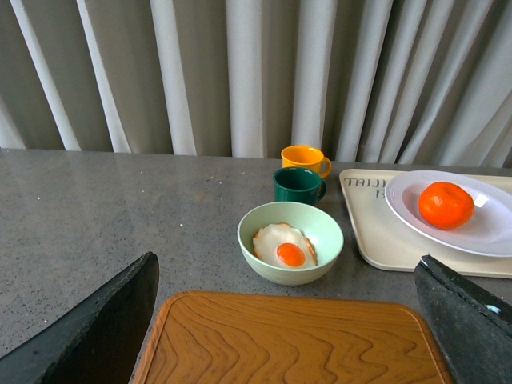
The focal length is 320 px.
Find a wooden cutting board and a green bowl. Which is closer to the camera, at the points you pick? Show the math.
Wooden cutting board: at (288, 340), depth ≈ 32.2 cm
Green bowl: at (324, 241), depth ≈ 42.6 cm
Depths: 32.2 < 42.6
Closer to the camera: wooden cutting board
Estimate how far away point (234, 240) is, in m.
0.468
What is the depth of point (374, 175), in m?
0.639
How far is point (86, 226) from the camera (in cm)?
49.4
